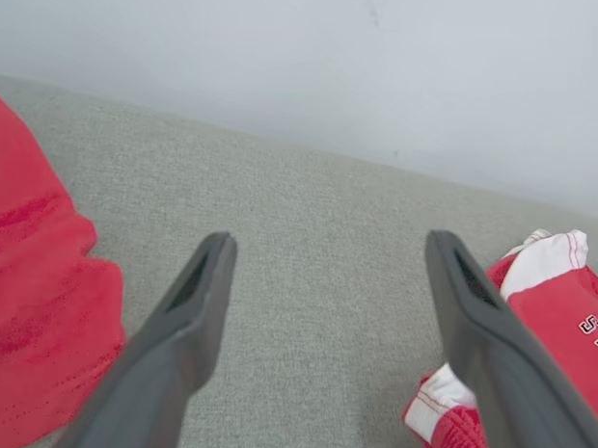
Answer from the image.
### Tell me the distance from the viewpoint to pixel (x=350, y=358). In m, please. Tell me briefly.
Pixel (x=350, y=358) appears at a camera distance of 0.268 m.

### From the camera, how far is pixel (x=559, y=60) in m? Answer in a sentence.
Relative to the camera, pixel (x=559, y=60) sits at a depth of 0.591 m.

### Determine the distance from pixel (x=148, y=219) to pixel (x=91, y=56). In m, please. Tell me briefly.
Pixel (x=148, y=219) and pixel (x=91, y=56) sit about 0.332 m from each other.

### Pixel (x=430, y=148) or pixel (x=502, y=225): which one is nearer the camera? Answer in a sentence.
In the comparison between pixel (x=430, y=148) and pixel (x=502, y=225), the closer to the camera is pixel (x=502, y=225).

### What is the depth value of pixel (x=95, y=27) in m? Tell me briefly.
The range from the camera to pixel (x=95, y=27) is 0.497 m.

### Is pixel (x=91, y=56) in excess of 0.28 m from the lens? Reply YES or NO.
YES

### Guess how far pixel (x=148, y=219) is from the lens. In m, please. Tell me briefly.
Judging by eye, pixel (x=148, y=219) is 0.286 m from the camera.

